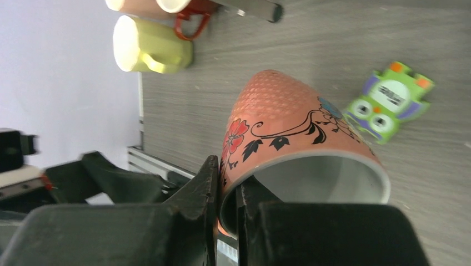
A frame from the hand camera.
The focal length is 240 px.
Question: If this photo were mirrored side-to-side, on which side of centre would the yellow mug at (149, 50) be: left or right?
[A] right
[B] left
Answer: A

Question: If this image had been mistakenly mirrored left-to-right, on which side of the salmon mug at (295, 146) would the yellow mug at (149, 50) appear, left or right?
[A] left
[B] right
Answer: B

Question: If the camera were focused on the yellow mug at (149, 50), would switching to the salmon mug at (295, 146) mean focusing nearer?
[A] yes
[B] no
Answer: A

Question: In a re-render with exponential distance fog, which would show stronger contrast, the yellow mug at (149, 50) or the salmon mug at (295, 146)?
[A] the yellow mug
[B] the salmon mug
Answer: B

